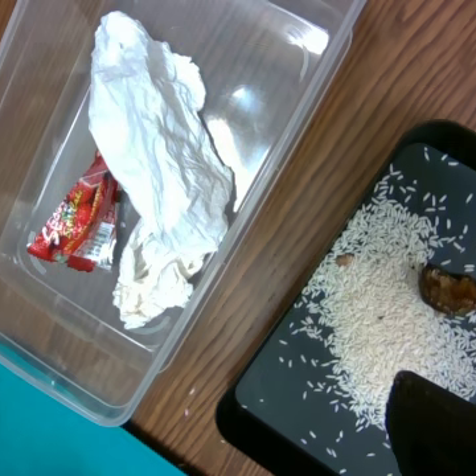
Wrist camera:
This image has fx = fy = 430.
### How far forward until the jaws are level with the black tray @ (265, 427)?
18.4 centimeters ahead.

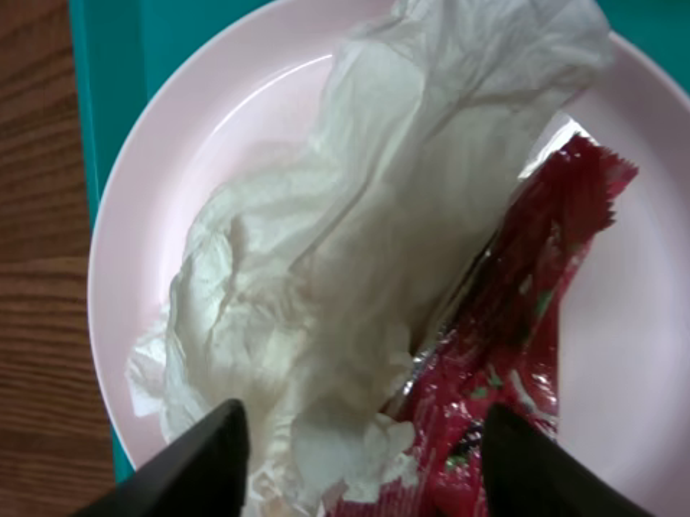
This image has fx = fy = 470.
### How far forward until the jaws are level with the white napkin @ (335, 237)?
2.2 centimeters ahead.

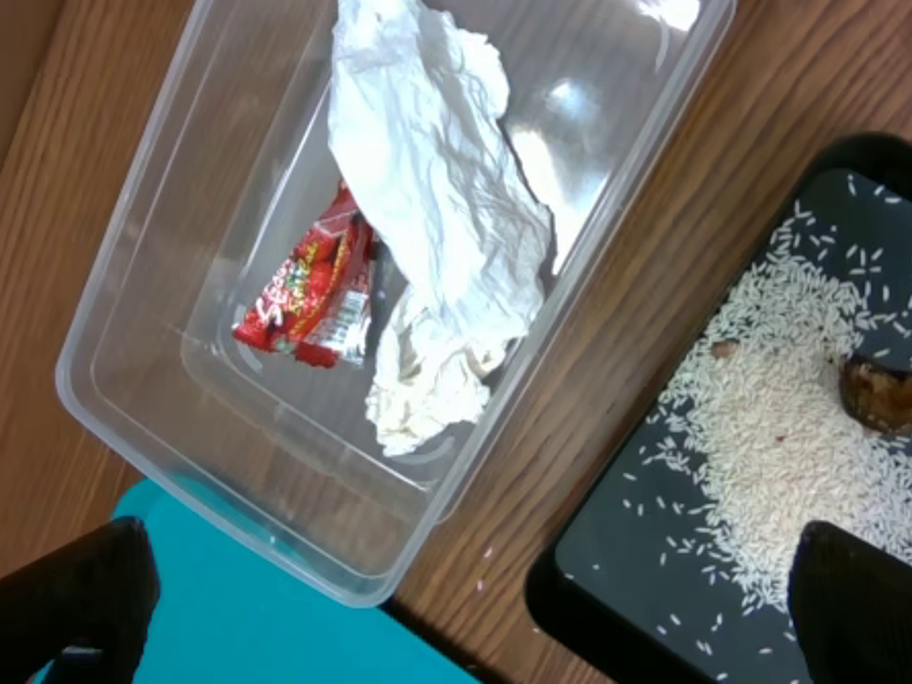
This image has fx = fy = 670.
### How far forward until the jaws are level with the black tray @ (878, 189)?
22.5 centimeters ahead.

